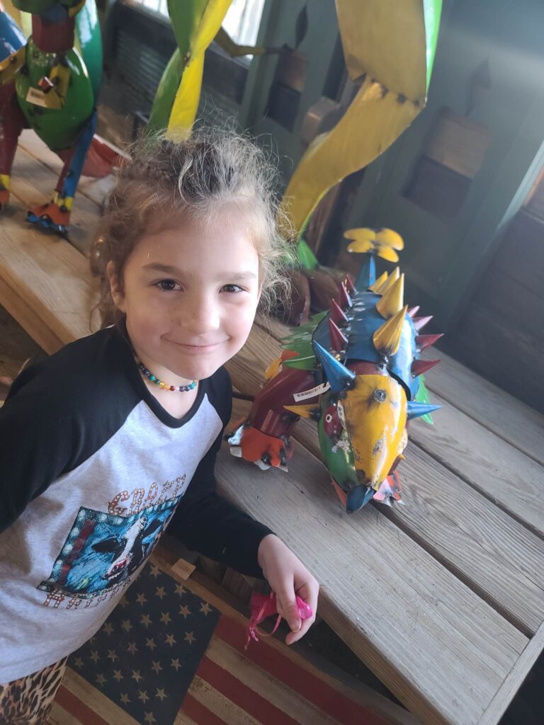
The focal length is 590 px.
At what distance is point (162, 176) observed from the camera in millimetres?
704

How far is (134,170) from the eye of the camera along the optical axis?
2.47 feet

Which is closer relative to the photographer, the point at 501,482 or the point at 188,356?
the point at 188,356

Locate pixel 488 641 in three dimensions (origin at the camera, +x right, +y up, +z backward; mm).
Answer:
(294, -380, -805)

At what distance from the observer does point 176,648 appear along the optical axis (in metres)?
1.08

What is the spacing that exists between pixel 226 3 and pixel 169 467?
939 millimetres

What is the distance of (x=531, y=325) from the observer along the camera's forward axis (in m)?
1.45

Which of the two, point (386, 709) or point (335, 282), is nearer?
point (386, 709)

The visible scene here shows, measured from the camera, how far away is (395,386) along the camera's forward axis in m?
0.86

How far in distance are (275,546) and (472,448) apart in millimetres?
562

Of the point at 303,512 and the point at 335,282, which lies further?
the point at 335,282

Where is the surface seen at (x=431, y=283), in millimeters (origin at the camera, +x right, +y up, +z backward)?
(422, 209, -1564)

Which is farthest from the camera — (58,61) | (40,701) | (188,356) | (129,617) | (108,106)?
(108,106)

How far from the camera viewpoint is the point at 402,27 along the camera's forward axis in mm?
1043

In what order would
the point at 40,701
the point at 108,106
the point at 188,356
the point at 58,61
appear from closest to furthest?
the point at 188,356 < the point at 40,701 < the point at 58,61 < the point at 108,106

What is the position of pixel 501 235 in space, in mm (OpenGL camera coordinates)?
(553, 307, -1429)

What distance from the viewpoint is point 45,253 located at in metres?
1.41

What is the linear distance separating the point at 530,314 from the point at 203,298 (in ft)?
3.45

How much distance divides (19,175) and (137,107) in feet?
3.54

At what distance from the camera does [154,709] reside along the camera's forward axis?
1.09 metres

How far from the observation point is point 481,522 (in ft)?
3.30

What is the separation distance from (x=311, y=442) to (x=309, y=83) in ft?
3.83

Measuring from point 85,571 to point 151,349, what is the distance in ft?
1.07
